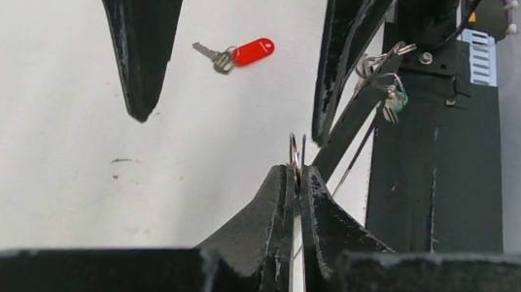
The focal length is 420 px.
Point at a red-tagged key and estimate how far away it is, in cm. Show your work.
Location: (256, 49)
Edges: (233, 60), (273, 43)
Apparent span = √((273 - 233)² + (60 - 43)²) = 43 px
True span ≈ 4.6 cm
Depth = focal length × true span / apparent span = 420 × 4.6 / 43 = 44.9 cm
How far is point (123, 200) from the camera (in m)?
0.37
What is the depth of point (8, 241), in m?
0.35
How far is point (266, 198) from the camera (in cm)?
11.0
